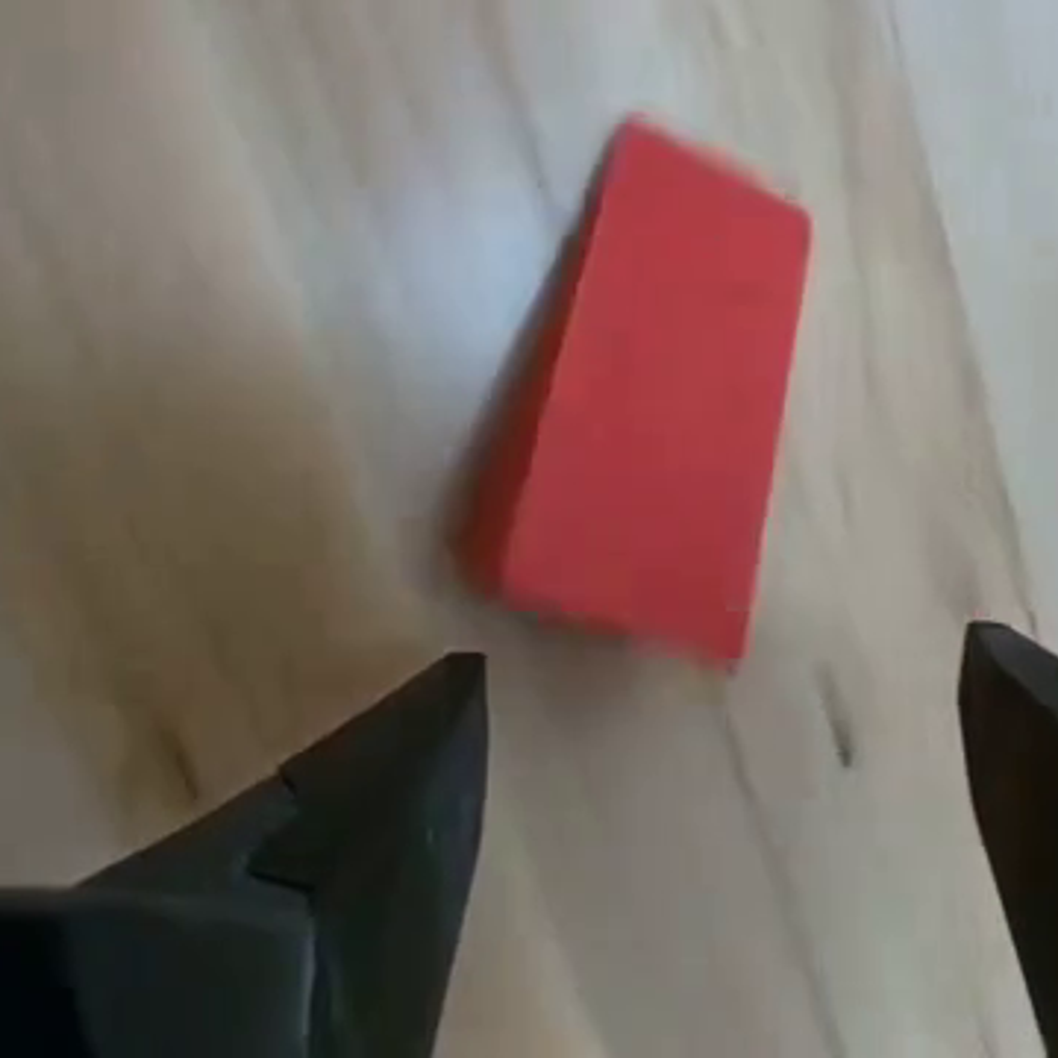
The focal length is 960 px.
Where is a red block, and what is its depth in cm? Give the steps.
Pixel: (627, 474)
Edges: (595, 624), (718, 161)
Size in the image = √((718 − 595)² + (624 − 161)²) = 479 px
True size ≈ 6.2 cm
Depth = focal length × true size ÷ size in the image = 960 × 6.2 ÷ 479 = 12.4 cm
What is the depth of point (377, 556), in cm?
12.1
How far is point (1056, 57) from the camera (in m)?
0.140
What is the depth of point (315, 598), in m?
0.119
